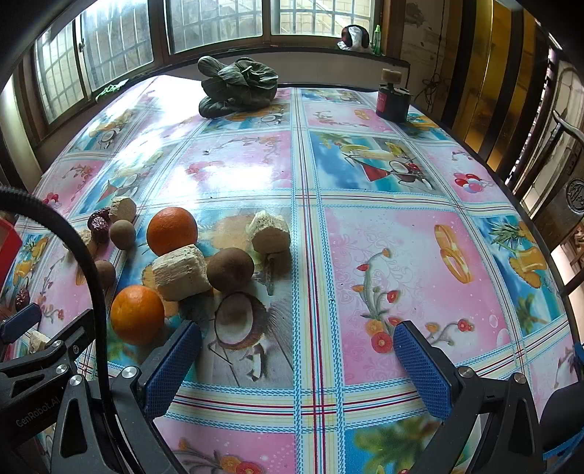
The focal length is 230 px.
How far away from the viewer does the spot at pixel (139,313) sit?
87 mm

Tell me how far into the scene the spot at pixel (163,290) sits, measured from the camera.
103 mm

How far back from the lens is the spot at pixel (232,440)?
70 mm

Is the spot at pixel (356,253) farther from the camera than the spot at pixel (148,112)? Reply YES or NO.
NO

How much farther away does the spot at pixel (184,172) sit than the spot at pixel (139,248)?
63 mm

